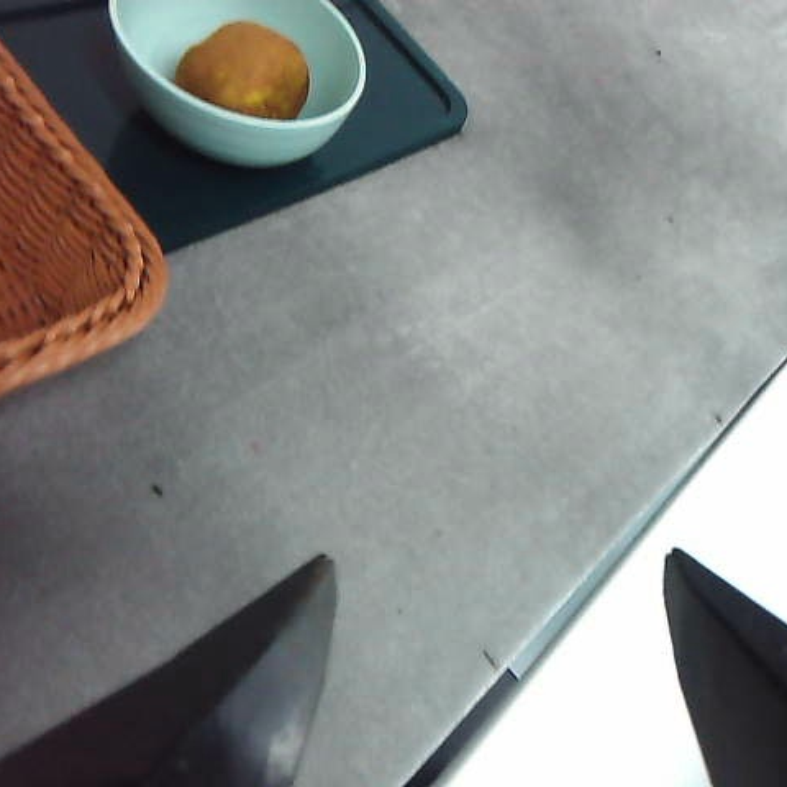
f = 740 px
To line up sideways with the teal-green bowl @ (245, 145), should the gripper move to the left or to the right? left
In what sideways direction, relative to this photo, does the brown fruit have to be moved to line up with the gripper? right
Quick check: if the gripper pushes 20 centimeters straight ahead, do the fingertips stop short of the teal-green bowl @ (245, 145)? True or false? true
